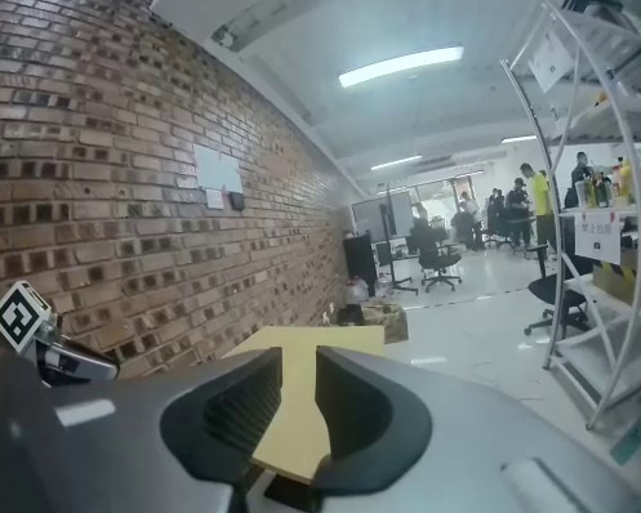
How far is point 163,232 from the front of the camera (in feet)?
1.824

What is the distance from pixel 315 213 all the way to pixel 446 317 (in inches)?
73.96

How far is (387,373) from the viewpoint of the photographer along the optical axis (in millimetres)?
77

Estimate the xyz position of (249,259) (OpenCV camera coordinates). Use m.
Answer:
(-0.373, 0.018, 0.985)

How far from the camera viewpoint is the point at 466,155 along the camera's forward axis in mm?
3722

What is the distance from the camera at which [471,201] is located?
3.659 meters

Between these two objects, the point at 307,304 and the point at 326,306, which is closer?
the point at 307,304

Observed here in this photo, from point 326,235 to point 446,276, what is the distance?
7.056 feet

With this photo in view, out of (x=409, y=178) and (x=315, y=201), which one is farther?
(x=409, y=178)

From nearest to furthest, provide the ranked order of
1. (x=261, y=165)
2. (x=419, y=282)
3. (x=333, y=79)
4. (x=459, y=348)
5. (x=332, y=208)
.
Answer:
(x=261, y=165) → (x=459, y=348) → (x=333, y=79) → (x=332, y=208) → (x=419, y=282)

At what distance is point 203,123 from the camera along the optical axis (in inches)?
29.61

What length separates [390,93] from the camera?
2197 mm

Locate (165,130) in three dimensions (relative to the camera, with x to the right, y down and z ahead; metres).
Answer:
(-0.617, -0.515, 0.562)

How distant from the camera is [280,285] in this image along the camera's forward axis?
48.24 inches

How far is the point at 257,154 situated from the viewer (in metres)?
1.172

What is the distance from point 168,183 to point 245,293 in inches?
23.84

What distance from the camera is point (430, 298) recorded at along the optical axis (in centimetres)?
260.6

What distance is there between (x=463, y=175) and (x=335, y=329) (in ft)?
16.222

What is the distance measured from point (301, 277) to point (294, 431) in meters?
1.189

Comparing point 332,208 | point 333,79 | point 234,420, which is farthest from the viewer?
point 332,208

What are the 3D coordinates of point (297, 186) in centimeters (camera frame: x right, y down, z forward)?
(-20.5, -64.3, 170.7)

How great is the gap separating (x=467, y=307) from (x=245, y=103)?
117.92 inches

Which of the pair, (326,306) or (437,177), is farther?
(437,177)
